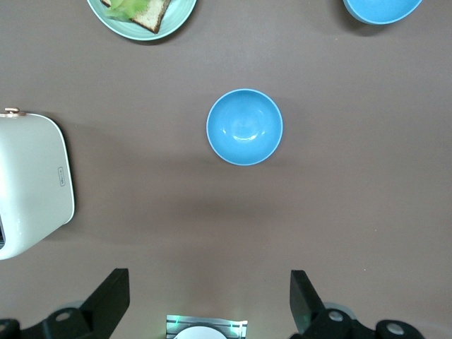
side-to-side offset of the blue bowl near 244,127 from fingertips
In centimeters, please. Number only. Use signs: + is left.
-4.0
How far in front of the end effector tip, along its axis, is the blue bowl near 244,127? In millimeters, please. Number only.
373
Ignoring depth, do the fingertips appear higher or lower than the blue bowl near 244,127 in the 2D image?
lower
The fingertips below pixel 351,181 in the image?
yes
